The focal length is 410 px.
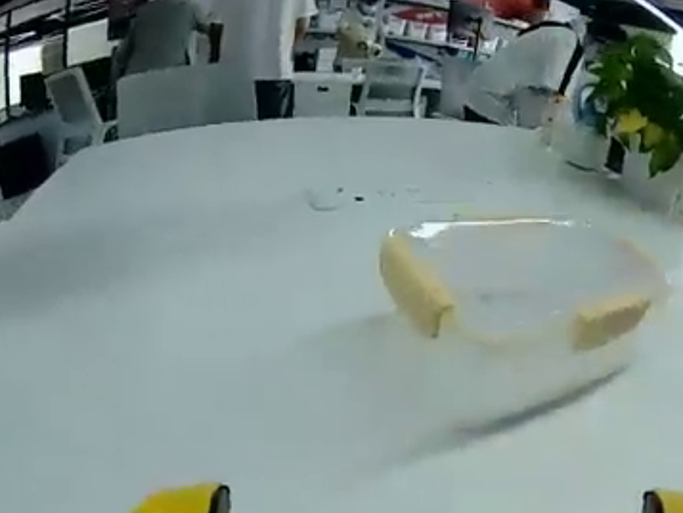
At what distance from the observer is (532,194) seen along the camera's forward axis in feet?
1.804

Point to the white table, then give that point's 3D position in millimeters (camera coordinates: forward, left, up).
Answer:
[180,349], at (248, 108, -56)

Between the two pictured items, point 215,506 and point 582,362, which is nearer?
point 215,506

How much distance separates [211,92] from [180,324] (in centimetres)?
115.1

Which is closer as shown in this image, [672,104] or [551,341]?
[551,341]

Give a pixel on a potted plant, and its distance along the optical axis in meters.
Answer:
(670,115), 0.491 meters

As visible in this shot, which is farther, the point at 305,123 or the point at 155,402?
the point at 305,123

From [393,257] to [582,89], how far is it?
2.562ft

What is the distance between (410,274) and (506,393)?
9.1 cm

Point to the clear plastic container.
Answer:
(515, 278)

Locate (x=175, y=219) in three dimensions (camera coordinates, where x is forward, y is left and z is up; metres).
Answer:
(0.430, 0.190, 0.045)

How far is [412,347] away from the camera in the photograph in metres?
0.252

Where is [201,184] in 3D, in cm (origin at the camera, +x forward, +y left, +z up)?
(53.2, 19.6, 10.0)

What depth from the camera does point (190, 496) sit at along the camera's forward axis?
3.48 inches

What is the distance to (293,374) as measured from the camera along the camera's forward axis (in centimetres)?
23.1

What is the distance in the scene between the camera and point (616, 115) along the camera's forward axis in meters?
0.546

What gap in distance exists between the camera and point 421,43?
16.477 ft

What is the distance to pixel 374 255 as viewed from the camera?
1.174 ft

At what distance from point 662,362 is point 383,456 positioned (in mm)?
229

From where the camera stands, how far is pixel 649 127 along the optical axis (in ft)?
1.660
